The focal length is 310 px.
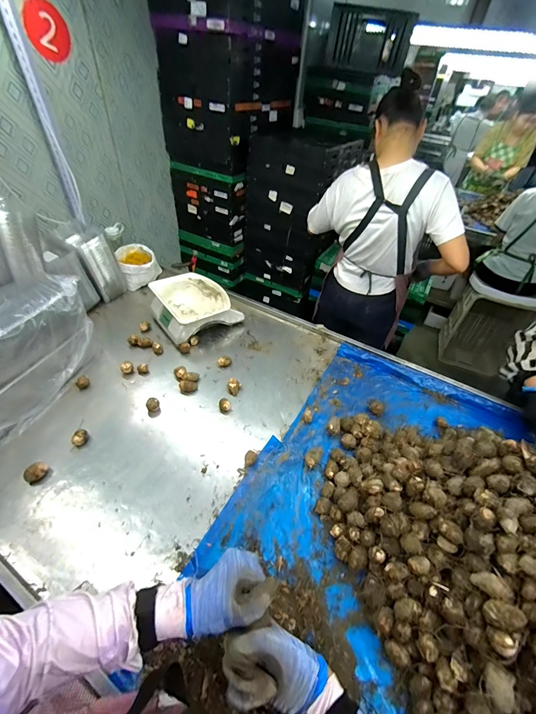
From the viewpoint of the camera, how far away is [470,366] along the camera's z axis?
227.0 cm

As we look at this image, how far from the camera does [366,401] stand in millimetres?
966

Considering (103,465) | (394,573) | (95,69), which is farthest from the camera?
(95,69)

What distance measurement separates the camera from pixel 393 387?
1022mm

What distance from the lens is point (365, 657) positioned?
56.6cm

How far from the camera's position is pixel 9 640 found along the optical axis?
12.71 inches

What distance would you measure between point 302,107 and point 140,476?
76.14 inches

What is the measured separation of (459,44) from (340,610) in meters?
2.788

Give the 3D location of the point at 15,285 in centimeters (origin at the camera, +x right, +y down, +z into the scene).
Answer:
(-69.0, -19.6, 83.7)

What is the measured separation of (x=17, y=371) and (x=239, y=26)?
1.389 metres

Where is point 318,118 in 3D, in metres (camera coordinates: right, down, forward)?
(0.276, -1.299, 1.668)

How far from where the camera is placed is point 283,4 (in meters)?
1.243

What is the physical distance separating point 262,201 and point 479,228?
1.607 m

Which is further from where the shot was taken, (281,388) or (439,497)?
(281,388)

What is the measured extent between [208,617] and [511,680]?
1.599 feet

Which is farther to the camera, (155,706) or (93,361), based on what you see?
(93,361)

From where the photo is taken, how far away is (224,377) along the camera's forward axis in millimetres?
1014

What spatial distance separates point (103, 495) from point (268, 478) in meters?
0.395

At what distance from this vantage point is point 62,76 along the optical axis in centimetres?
100.9

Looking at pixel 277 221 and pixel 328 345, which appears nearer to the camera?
pixel 328 345

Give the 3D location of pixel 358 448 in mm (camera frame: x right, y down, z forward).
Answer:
(240, 241, 809)

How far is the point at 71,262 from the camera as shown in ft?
3.458

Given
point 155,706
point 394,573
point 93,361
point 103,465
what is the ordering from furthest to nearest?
point 93,361 > point 103,465 > point 394,573 > point 155,706
